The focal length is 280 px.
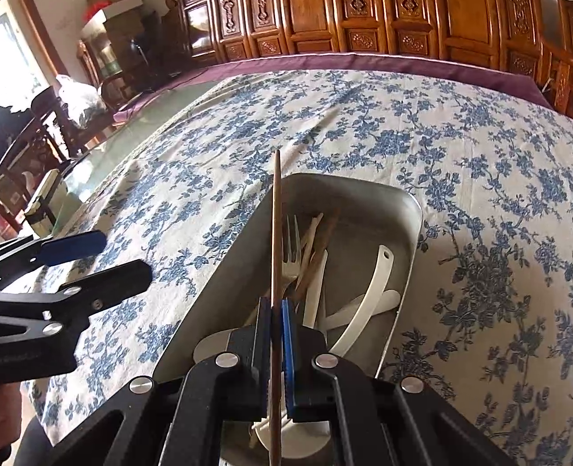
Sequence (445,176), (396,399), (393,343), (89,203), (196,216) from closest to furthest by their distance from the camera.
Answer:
(396,399) < (393,343) < (445,176) < (196,216) < (89,203)

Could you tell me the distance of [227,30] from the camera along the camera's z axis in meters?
1.198

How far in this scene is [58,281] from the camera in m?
0.304

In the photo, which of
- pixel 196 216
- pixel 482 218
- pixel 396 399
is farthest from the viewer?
pixel 196 216

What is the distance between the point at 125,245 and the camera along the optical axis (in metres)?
0.311

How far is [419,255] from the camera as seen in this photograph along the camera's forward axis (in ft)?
0.706

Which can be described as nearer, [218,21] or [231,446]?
[231,446]

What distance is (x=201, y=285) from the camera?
24.5cm

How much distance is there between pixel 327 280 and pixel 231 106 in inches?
17.65

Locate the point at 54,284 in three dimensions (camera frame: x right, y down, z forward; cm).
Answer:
(-35.3, 7.6, 30.4)

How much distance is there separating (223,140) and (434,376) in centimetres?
41.9

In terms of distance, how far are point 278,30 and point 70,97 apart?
1.388 metres

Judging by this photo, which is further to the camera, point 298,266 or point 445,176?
point 445,176

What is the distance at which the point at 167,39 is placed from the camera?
1395 mm

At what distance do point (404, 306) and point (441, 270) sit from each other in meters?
0.047

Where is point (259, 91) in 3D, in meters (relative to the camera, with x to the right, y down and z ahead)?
(-0.056, -0.305, 0.537)

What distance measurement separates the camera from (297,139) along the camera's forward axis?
365 mm

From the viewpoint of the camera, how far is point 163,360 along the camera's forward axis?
0.148m

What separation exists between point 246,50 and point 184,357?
1.520 m

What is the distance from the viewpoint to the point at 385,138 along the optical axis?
330 mm

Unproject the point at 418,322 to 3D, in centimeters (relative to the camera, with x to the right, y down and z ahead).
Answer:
(9.9, 6.5, 18.0)

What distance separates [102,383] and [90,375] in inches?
0.87

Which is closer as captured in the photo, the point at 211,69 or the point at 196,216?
the point at 196,216
